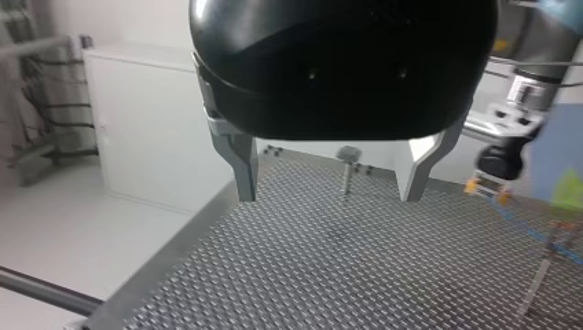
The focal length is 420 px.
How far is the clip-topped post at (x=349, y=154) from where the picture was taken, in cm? 86.2 cm
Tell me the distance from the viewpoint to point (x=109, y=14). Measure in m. 1.879 m
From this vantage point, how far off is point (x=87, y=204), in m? 2.064 m
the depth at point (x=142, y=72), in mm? 1714 mm
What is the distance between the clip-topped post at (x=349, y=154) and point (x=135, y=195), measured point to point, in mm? 1515 mm
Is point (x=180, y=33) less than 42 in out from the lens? no
